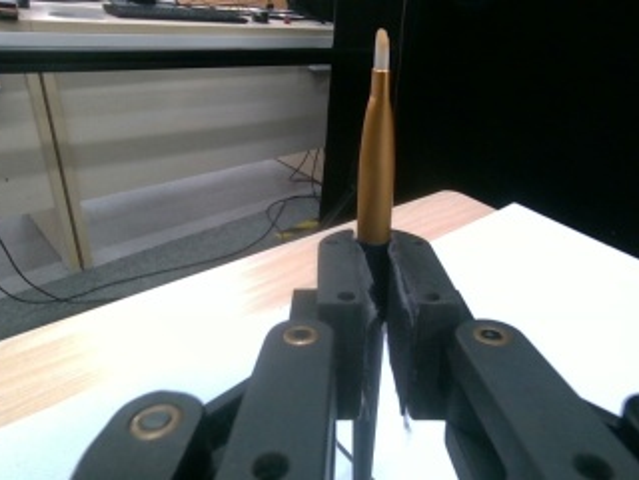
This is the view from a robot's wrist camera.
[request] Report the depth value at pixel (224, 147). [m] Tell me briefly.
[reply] Approximately 1.63 m.
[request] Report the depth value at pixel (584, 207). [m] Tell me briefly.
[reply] Approximately 1.10 m.
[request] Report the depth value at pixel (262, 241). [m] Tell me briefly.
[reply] Approximately 1.76 m.
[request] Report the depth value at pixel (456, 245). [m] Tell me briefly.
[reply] Approximately 0.48 m.
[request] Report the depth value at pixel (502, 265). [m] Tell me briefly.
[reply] Approximately 0.45 m.
